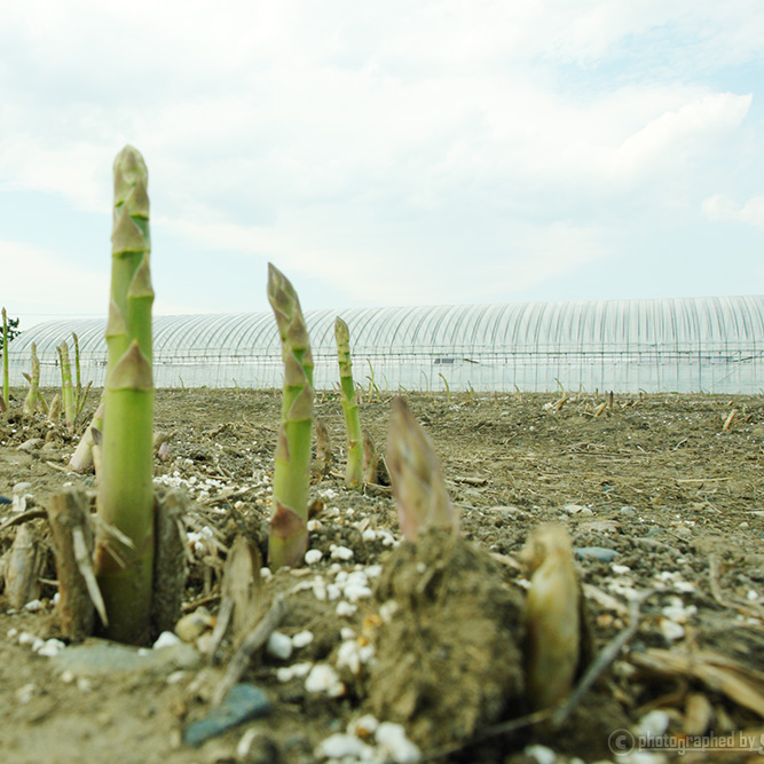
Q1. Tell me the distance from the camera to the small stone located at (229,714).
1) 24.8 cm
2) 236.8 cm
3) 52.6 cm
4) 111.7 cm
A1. 1)

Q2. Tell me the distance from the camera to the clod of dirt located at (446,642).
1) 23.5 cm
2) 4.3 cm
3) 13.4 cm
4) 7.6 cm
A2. 1)

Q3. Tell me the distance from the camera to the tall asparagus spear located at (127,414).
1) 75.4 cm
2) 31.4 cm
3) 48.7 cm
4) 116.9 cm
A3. 2)

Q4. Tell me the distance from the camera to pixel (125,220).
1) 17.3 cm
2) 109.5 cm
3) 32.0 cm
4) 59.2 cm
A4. 3)

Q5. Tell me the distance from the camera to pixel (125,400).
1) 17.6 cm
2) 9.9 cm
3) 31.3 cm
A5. 3)

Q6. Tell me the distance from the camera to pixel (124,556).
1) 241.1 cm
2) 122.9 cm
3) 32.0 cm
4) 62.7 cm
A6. 3)

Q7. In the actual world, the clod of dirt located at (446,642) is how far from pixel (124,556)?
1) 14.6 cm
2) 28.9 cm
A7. 1)

